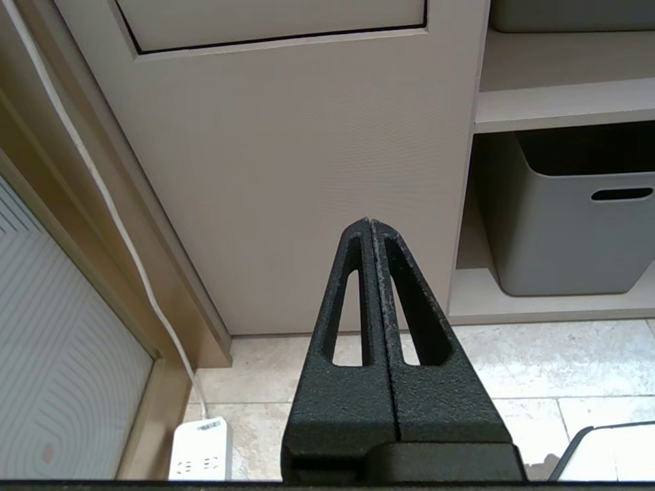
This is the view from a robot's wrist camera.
Would the power strip at (x=199, y=450) be more than 49 inches from the camera in this shot? Return a boolean. -> false
Would the point at (x=626, y=200) be more than 60 inches from the camera in this shot? Return a boolean. -> false
Would the point at (x=471, y=200) be more than 19 inches from the camera in this shot? Return a boolean. -> true
Would the point at (x=294, y=328) be more than 20 inches from the camera in this shot? Return a boolean. -> true
Would the point at (x=238, y=332) be more than 60 inches from the camera in this shot? Return a boolean. -> false
